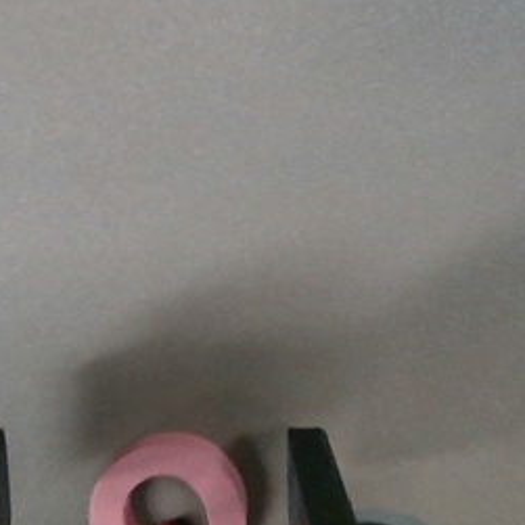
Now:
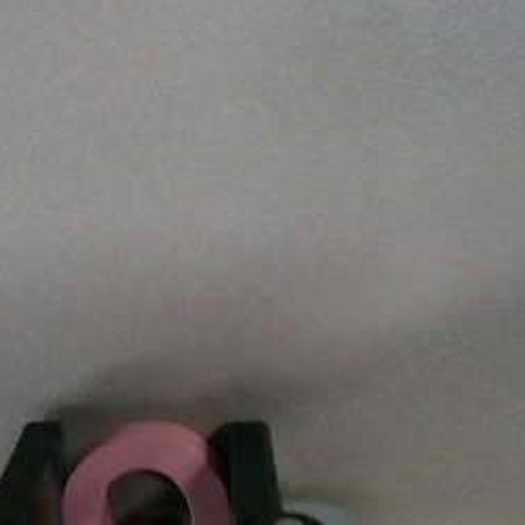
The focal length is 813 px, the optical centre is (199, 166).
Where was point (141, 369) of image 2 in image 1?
[139, 389]
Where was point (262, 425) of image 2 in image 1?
on the gripper
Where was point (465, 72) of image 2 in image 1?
[410, 102]
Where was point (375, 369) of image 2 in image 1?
[350, 375]
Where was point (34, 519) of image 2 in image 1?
on the gripper
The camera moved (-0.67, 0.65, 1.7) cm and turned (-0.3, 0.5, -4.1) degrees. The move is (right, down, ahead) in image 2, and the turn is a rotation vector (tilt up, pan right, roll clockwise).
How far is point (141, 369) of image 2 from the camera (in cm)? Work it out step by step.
Match in image 1: (139, 389)
Lens distortion: small
Corrected for the turn = (139, 389) rotated by (0.3, -0.5, 4.1) degrees = (116, 379)
Disparity in x = 116 - 141 = -25 px
Pixels from centre = 116 - 199 = -83 px
Depth = (focal length * move right - pixels from centre * move ahead) / disparity = (813 * (-0.67) - (-83) * 1.7) / (-25) = (-544.71 - (-141.1)) / (-25) = -403.61 / (-25) = 16.1 cm
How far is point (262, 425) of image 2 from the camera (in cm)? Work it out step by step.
Match in image 1: it moves with the camera, so can't triangulate
Depth by eye ~ 15.2 cm
